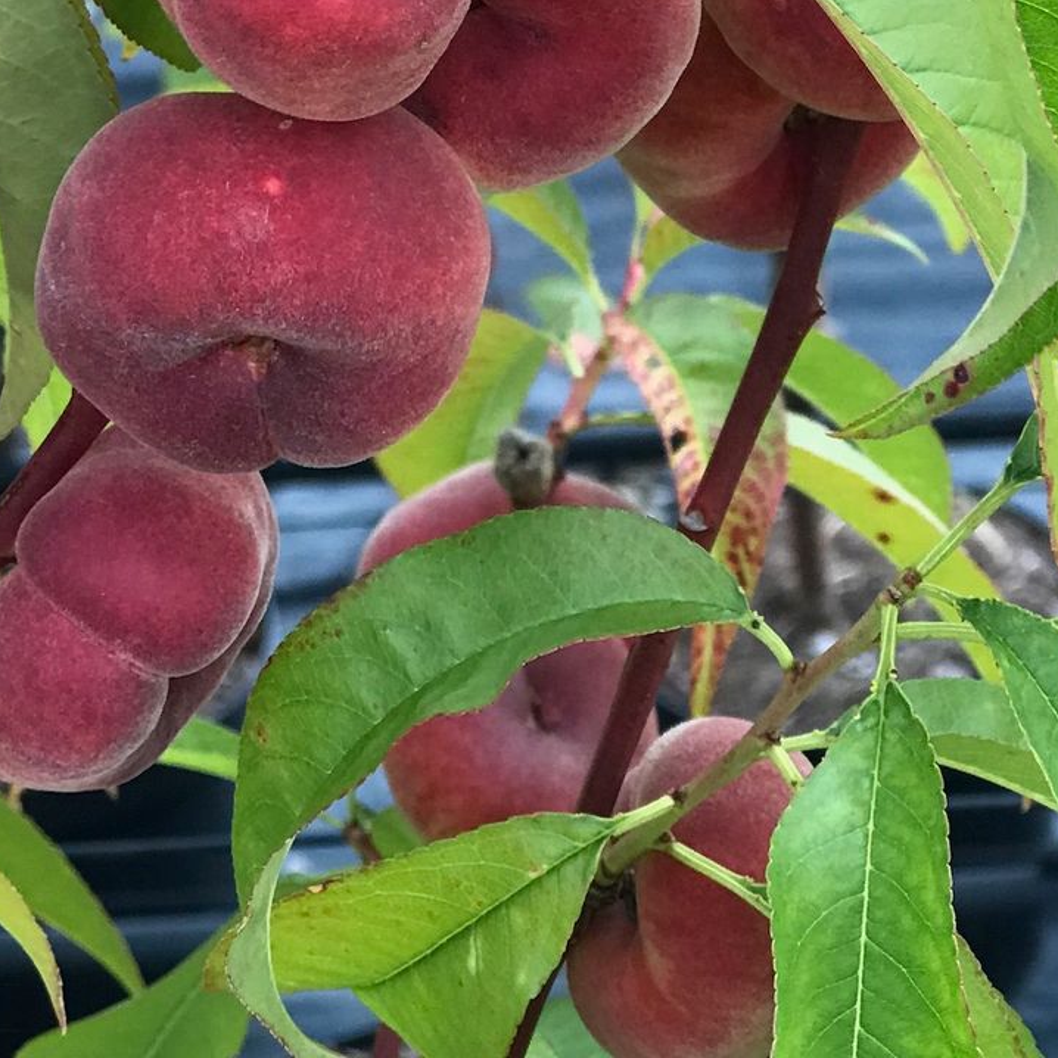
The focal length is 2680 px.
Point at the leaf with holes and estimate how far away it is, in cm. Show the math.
Location: (450, 649)
Edges: (242, 759), (666, 529)
Apparent size = √((666 - 242)² + (759 - 529)²) = 482 px
Real size ≈ 7.0 cm
Depth = focal length · real size / apparent size = 2680 · 7.0 / 482 = 38.9 cm
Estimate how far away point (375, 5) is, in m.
0.334
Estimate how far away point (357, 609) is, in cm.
38.7
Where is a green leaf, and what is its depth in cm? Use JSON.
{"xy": [917, 69], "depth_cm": 32.8}
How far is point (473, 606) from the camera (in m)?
0.391
